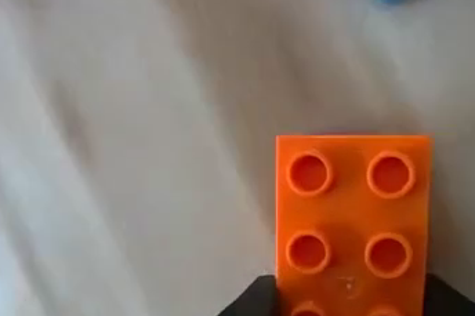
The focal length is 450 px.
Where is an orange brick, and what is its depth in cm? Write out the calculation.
Location: (351, 273)
Edge pixels: (276, 282), (424, 282)
Size in pixels = 424 - 276 = 148 px
Real size: about 2.9 cm
Depth = focal length * real size / size in pixels = 450 * 2.9 / 148 = 8.8 cm
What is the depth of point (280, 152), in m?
0.088
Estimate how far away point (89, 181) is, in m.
0.119
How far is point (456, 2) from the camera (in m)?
0.097
